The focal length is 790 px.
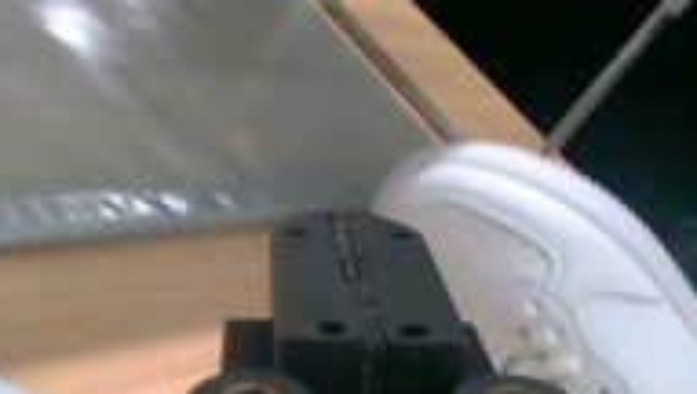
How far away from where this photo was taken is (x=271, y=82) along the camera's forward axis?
1.722 ft

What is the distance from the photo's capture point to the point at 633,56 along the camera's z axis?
0.52m

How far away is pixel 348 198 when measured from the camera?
1.539 feet

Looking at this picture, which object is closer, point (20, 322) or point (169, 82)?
point (20, 322)

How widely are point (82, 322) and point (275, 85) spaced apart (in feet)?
0.86

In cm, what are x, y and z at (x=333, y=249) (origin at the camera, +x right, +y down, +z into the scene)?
(-0.2, 0.8, 11.2)

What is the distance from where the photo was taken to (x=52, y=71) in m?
0.40

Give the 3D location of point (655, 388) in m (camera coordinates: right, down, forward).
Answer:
(0.127, 0.080, 0.332)

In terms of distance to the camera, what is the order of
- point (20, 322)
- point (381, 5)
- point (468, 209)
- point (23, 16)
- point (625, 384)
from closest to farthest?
point (20, 322) < point (625, 384) < point (468, 209) < point (23, 16) < point (381, 5)

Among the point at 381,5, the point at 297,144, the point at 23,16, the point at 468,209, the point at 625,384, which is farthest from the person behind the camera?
the point at 381,5

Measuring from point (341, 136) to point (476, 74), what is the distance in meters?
0.28

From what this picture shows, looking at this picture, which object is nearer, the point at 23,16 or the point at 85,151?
the point at 85,151

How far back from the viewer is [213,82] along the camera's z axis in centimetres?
48.4

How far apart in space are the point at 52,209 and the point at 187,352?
0.09m

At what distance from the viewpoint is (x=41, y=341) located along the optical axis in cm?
28.2

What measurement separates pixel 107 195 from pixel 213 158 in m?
0.08

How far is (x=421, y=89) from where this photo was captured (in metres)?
0.66

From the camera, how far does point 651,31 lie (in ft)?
1.67

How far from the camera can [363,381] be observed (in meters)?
0.09

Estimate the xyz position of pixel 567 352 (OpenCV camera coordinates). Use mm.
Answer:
(94, 67, 344)

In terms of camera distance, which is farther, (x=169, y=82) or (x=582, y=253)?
(x=169, y=82)

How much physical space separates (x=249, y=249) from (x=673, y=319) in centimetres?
19.8

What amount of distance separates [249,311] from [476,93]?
1.401 feet
